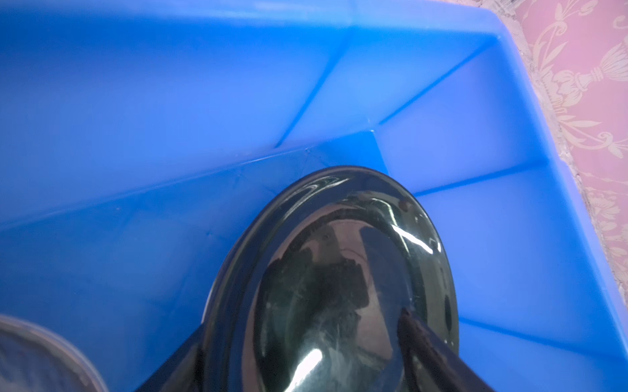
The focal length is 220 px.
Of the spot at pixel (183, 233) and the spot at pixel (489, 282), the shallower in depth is the spot at pixel (183, 233).
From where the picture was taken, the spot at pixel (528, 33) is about 44.6 centimeters away.
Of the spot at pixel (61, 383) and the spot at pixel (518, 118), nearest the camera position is the spot at pixel (61, 383).
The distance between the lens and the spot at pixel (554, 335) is 12.7 centimeters.
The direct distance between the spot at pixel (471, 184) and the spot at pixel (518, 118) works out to 4.0 centimeters.
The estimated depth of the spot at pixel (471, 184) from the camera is 13.9 centimeters.
